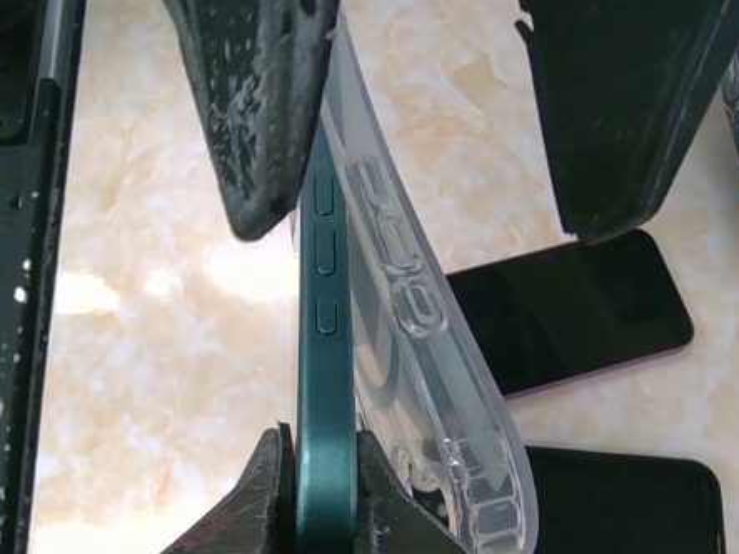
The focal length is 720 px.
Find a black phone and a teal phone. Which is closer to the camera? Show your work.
Black phone: pixel (574, 309), depth ≈ 36.8 cm
Teal phone: pixel (324, 503), depth ≈ 9.6 cm
Comparison: 9.6 < 36.8
Closer to the camera: teal phone
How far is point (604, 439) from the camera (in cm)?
35.1
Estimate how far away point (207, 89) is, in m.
0.076
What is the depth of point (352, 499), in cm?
9.8
